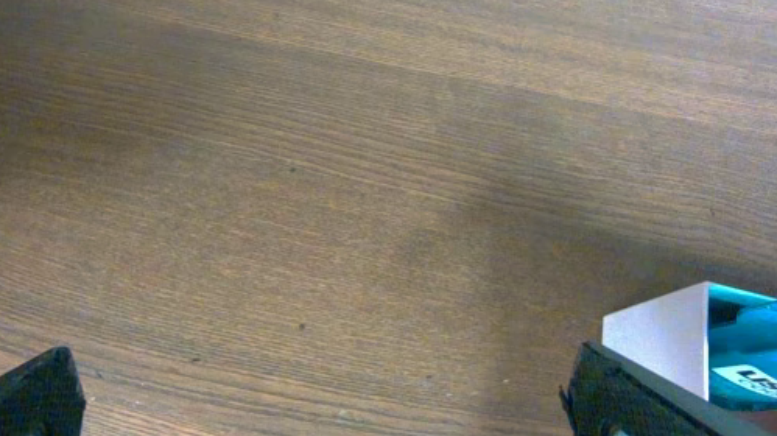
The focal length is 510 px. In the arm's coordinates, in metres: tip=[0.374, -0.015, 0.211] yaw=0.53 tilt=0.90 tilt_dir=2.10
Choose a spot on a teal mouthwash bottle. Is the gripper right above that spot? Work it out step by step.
Teal mouthwash bottle: at (769, 335)
Where the gripper would land: (326, 412)
Gap right in the image ~ 0.181 m
Gap up in the image ~ 0.026 m
Image right, in the arm's axes = (cos(yaw), sin(yaw)) = (cos(0.53), sin(0.53)) = (0.863, 0.506)
Image up, in the arm's axes = (-sin(yaw), cos(yaw)) = (-0.506, 0.863)
Move = gap right * image right + gap up * image up = 0.181 * (0.863, 0.506) + 0.026 * (-0.506, 0.863) = (0.143, 0.114) m
Target = tip + move = (0.374, -0.015) + (0.143, 0.114) = (0.517, 0.099) m
Length of the move = sqrt(0.143**2 + 0.114**2) = 0.183 m
Lined up (within 0.02 m)? 0.183 >= 0.02, so no
